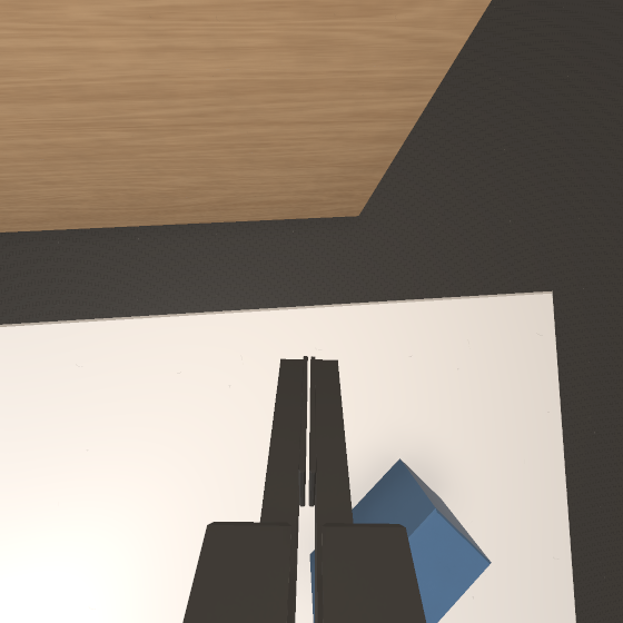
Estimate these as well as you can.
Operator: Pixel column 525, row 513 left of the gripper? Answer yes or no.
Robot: no
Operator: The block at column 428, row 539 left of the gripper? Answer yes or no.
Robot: no
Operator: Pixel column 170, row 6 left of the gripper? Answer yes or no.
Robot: yes
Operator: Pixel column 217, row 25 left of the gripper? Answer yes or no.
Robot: yes
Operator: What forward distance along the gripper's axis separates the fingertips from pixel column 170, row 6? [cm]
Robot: 35.9
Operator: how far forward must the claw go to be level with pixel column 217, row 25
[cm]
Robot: 37.9
